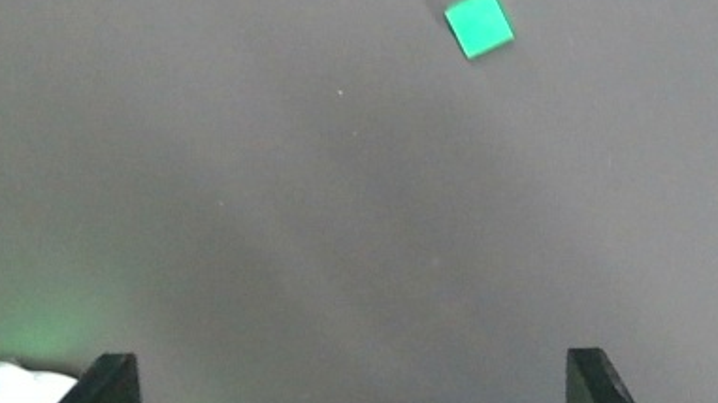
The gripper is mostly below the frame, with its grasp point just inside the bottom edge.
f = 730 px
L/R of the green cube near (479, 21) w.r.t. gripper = right
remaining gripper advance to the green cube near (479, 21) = 373 mm
